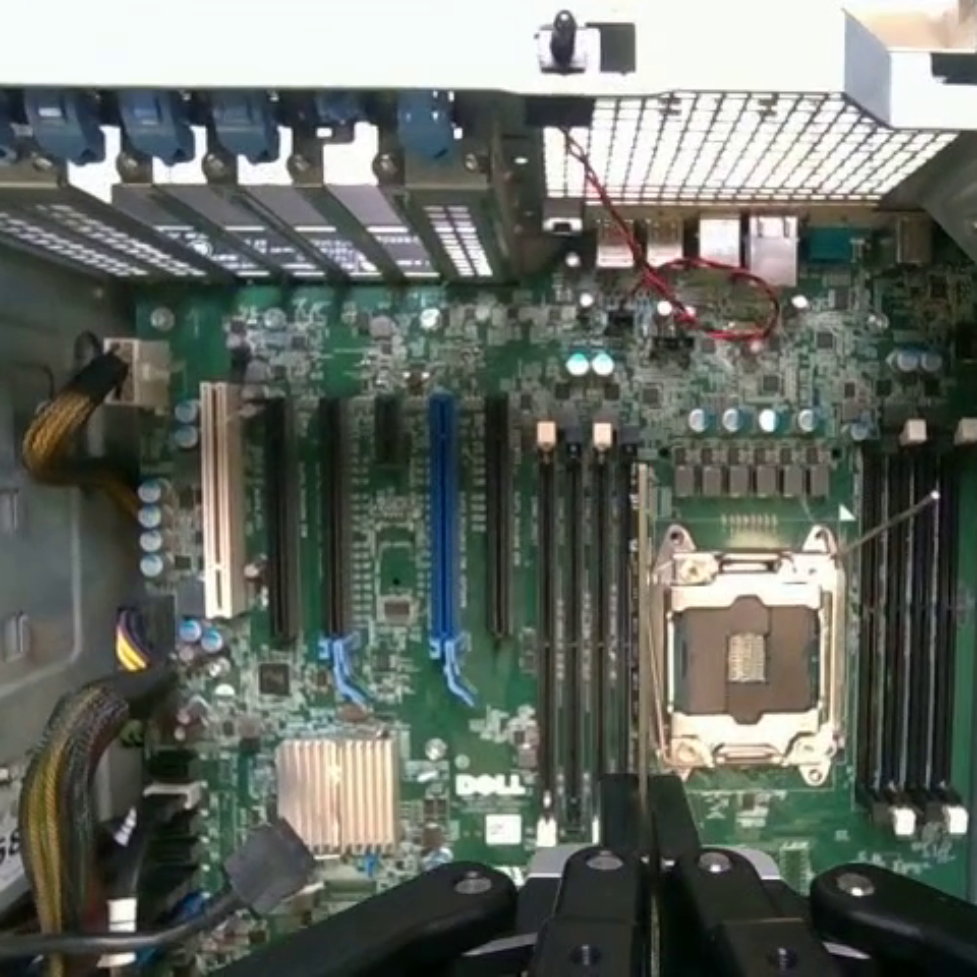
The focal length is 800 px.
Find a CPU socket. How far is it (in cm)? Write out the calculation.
Pixel: (743, 631)
Edge pixels: (744, 763), (747, 551)
Apparent span = √((747 − 744)² + (763 − 551)²) = 212 px
Physical span ≈ 8.3 cm
Distance = focal length × physical span ÷ apparent span = 800 × 8.3 ÷ 212 = 31.3 cm
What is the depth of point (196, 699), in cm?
30.7
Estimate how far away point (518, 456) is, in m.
0.307
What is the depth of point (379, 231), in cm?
23.7
